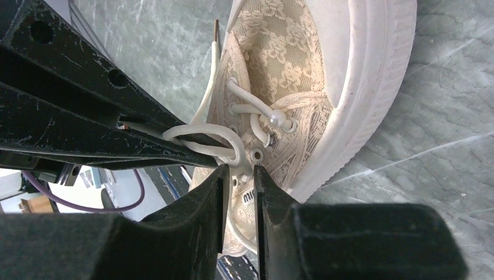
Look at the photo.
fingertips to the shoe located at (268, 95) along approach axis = 4 cm
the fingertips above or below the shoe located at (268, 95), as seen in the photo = below
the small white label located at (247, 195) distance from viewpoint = 16 cm
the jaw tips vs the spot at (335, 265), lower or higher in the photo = higher
